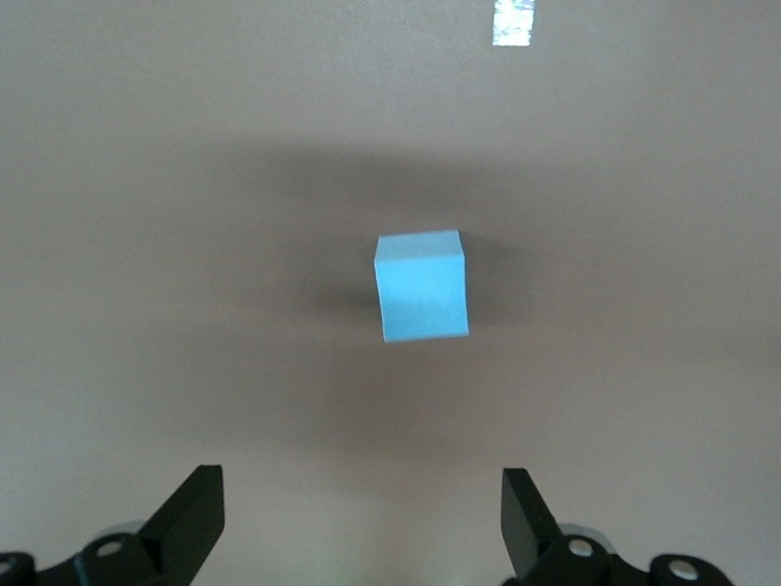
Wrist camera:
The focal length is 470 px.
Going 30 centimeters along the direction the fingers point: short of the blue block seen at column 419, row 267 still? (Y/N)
N
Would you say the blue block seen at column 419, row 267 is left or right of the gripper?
Right
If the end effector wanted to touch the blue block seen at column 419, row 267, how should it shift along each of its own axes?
Right 2.7 centimeters, up 6.9 centimeters and forward 15.7 centimeters
